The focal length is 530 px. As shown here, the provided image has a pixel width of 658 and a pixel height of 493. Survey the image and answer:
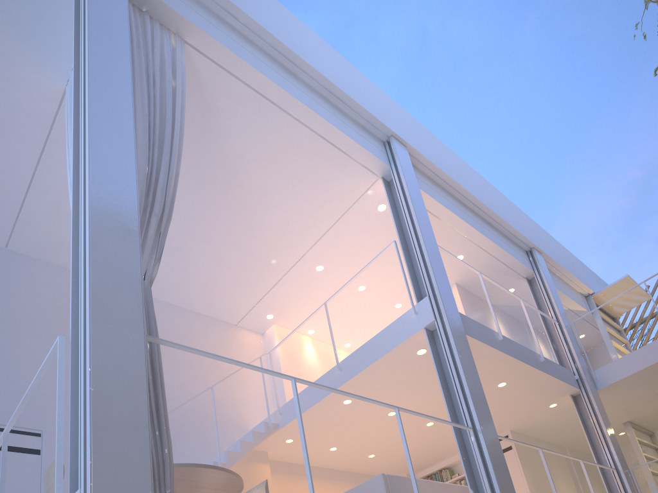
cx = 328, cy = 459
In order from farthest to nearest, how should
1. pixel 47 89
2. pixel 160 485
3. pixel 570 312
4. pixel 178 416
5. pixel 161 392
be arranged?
pixel 570 312, pixel 178 416, pixel 47 89, pixel 161 392, pixel 160 485

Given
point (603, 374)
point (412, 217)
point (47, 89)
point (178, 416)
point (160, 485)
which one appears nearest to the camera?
point (160, 485)

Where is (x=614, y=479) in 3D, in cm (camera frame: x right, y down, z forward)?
(209, 15, 386)

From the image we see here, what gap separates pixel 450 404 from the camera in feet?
9.23

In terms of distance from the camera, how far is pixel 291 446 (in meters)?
4.19

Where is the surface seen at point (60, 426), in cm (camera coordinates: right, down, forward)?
(-71, -9, 139)

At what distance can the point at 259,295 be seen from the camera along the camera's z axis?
4.24 m

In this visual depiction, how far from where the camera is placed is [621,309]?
5.72m

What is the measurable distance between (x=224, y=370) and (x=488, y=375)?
2035 millimetres

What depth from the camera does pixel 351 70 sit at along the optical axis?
328 centimetres

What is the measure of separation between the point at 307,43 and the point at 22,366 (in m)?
2.50

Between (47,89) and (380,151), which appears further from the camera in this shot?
(380,151)

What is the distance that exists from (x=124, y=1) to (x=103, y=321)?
1543 millimetres

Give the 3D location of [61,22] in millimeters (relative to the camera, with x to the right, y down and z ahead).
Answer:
(-1192, -1944, 2354)

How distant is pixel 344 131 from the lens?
3088 mm

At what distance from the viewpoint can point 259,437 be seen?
3.72 meters

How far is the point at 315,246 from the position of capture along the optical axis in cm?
386

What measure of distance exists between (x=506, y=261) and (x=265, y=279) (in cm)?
199

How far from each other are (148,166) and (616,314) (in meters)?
5.43

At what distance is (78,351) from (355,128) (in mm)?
2561

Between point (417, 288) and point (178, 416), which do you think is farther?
point (178, 416)

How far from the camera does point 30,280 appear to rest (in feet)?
11.3
